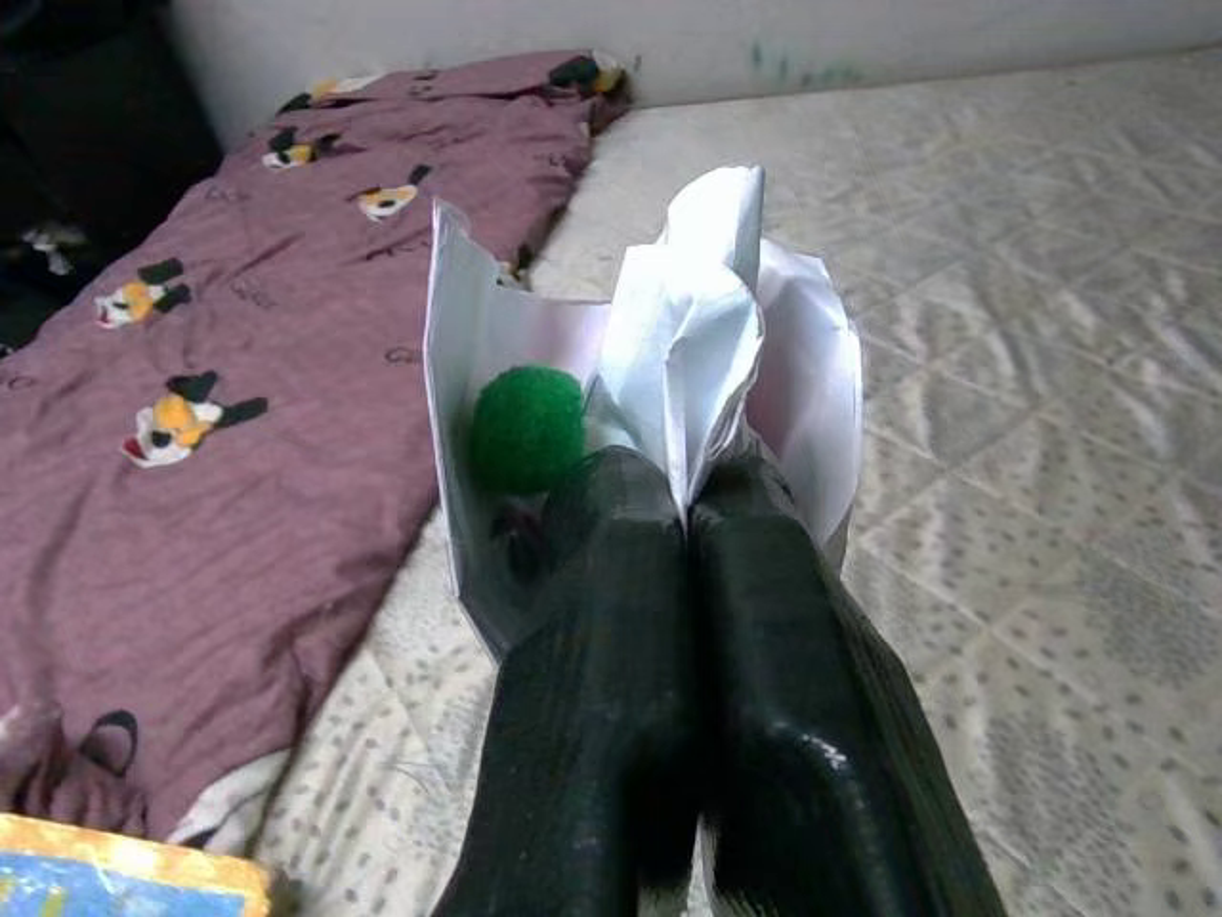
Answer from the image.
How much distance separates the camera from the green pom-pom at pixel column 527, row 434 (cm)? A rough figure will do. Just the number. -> 10
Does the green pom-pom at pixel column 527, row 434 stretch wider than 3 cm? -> no
